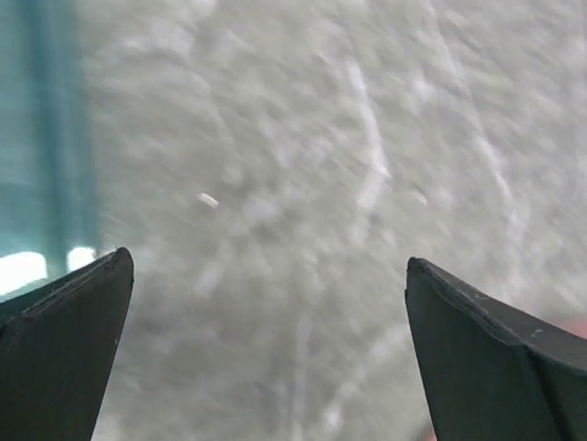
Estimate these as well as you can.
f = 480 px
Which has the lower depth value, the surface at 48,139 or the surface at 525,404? The surface at 525,404 is closer to the camera.
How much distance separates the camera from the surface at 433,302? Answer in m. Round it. Somewhere near 0.12 meters.
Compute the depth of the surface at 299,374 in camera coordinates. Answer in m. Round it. The surface at 299,374 sits about 0.34 meters away.
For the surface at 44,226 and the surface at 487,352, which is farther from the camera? The more distant is the surface at 44,226.
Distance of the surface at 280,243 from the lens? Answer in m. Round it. The surface at 280,243 sits about 0.35 meters away.
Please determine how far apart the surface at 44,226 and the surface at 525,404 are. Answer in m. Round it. I get 0.30 meters.
